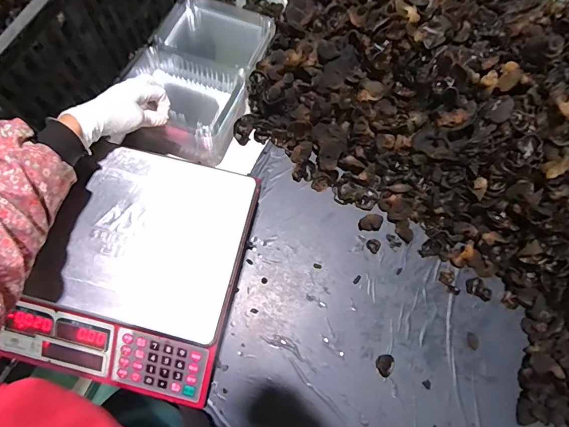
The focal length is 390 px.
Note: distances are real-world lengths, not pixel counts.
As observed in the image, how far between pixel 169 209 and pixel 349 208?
27.8cm

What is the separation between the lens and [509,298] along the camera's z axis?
1.931 ft

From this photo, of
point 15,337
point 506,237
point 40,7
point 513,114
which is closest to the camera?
point 40,7

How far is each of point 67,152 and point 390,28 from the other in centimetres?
44.6

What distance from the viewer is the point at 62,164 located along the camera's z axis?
414 millimetres

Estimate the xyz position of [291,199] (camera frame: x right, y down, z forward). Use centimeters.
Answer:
(1.0, -2.2, 62.0)

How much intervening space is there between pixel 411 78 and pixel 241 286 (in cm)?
38.9

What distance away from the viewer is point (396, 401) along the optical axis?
0.543 meters

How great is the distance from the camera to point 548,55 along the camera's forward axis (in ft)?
1.752

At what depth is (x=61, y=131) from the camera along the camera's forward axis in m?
0.437

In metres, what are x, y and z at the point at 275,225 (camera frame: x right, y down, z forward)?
(-0.015, 0.018, 0.608)

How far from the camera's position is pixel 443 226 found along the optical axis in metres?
0.597

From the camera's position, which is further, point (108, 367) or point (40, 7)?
point (108, 367)

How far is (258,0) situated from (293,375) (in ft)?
2.054

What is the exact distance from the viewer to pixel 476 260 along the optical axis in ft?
1.986

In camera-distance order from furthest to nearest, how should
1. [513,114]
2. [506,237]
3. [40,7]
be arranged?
[506,237]
[513,114]
[40,7]

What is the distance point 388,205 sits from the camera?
0.614m

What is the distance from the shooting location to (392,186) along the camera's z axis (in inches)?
24.70

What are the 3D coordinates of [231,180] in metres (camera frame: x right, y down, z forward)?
(-0.070, -0.043, 0.506)

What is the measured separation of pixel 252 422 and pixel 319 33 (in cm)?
57.7

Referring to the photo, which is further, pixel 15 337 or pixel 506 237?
pixel 506 237

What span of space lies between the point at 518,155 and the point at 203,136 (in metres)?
0.430
